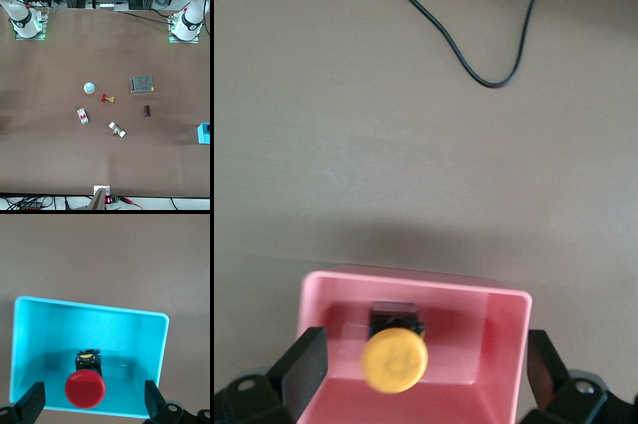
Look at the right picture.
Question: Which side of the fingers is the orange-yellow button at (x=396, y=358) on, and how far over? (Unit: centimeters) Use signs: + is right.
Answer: -2.2

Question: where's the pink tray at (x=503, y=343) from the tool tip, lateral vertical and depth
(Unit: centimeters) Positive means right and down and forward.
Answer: (+4.9, +4.9, +8.6)

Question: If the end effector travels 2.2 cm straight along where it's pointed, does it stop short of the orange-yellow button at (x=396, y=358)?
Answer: yes

